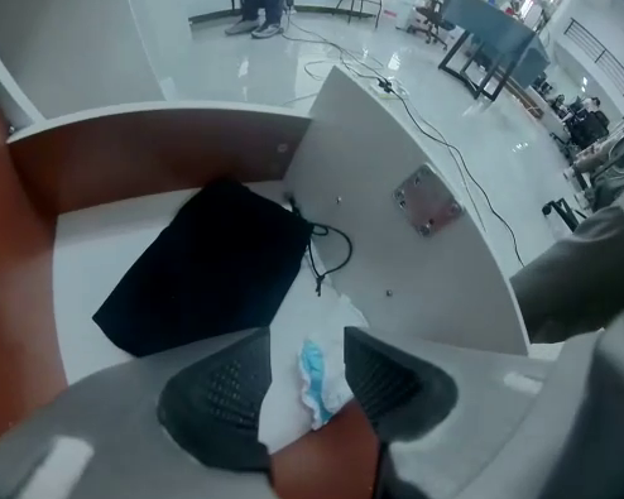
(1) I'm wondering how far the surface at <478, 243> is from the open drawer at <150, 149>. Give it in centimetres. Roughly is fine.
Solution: Roughly 24 centimetres in a straight line.
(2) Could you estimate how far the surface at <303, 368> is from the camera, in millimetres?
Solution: Estimated at 134 millimetres.
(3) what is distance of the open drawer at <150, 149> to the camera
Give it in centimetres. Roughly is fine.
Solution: It's about 11 centimetres away.
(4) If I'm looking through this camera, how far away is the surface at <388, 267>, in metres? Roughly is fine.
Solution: Its depth is about 0.15 metres.
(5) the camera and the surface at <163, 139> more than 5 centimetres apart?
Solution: Yes.
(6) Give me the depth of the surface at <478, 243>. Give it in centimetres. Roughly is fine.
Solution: It's roughly 9 centimetres from the lens.
